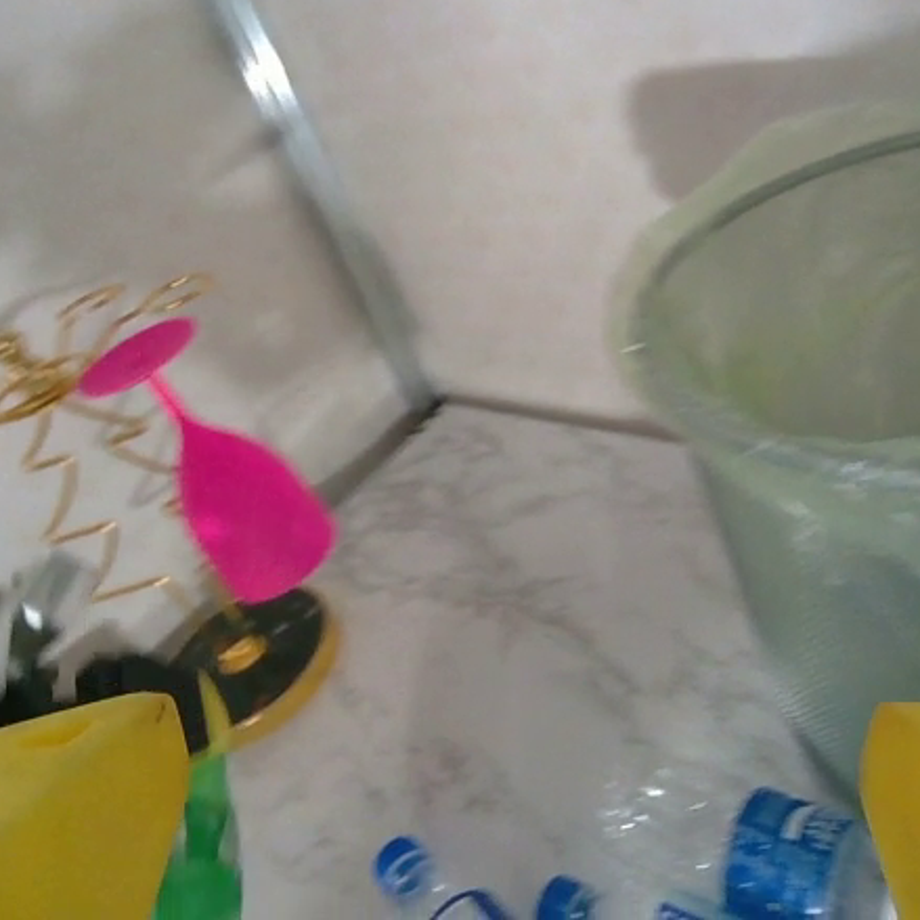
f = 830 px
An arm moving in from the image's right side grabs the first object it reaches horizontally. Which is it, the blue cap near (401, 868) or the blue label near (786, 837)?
the blue label
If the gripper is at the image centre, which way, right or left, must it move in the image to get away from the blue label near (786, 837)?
left
